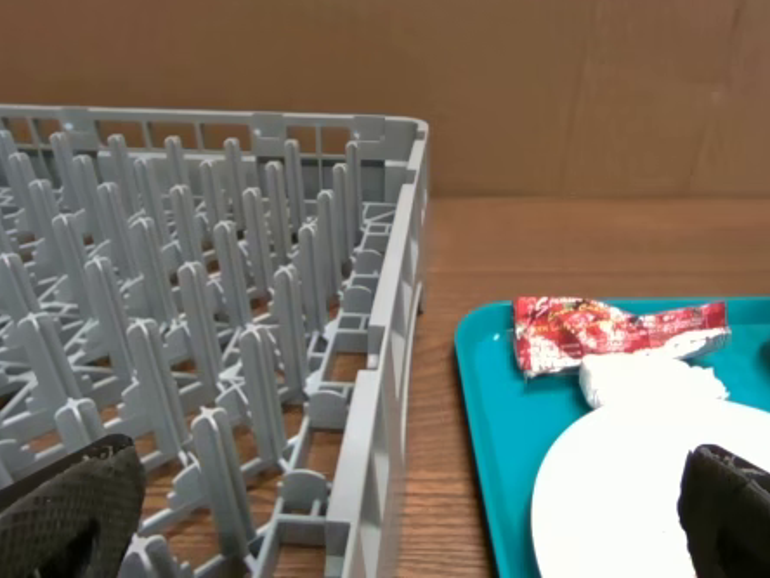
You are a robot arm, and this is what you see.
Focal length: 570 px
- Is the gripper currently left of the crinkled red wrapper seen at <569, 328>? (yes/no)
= Yes
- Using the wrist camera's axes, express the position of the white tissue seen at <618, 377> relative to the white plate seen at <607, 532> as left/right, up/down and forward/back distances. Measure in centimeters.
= 2.6 right, 5.9 up, 5.9 forward
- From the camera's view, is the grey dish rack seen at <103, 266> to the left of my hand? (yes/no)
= Yes
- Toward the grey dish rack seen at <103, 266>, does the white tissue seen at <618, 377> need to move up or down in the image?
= up
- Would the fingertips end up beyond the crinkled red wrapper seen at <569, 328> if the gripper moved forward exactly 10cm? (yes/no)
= No
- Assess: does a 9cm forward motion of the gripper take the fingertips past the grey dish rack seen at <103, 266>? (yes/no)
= No
